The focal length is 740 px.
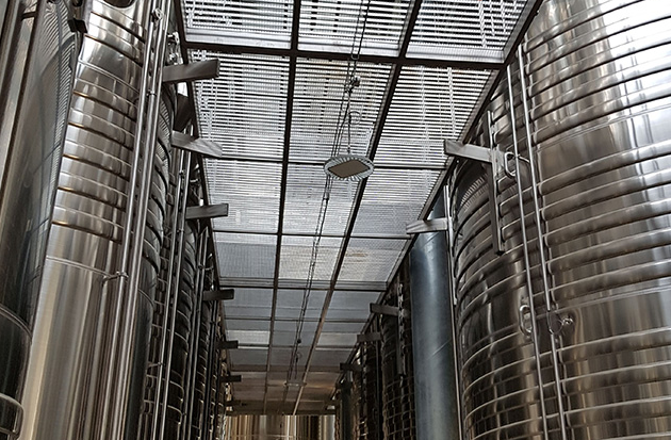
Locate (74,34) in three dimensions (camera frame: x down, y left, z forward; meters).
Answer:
(-0.81, 1.14, 3.23)

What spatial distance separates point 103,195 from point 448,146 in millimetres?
3144

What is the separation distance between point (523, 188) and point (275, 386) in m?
17.6

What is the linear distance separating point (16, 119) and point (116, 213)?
254cm

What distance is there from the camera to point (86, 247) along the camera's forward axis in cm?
455

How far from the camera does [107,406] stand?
4168 millimetres

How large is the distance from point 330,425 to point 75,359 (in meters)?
20.2

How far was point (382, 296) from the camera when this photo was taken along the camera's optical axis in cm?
1346

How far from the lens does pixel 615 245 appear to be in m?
4.84

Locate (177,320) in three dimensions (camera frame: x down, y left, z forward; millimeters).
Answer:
(973, 1537, 7179)

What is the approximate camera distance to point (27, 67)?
2463 millimetres

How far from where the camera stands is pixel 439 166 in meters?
8.52

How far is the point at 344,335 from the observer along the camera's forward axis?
16.6 meters

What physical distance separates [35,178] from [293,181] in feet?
20.6

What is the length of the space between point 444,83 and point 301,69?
1364 mm

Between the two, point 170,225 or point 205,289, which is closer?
point 170,225

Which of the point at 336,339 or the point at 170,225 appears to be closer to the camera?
the point at 170,225

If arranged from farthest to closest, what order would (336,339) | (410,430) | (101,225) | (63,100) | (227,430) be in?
(227,430) → (336,339) → (410,430) → (101,225) → (63,100)

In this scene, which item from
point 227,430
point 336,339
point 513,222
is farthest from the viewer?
point 227,430

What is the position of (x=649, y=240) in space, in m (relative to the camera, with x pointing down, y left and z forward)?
(0.13, -2.01, 4.69)

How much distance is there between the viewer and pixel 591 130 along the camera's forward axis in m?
5.20

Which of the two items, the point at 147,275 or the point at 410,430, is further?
the point at 410,430

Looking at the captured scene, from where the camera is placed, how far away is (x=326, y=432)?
2367 centimetres
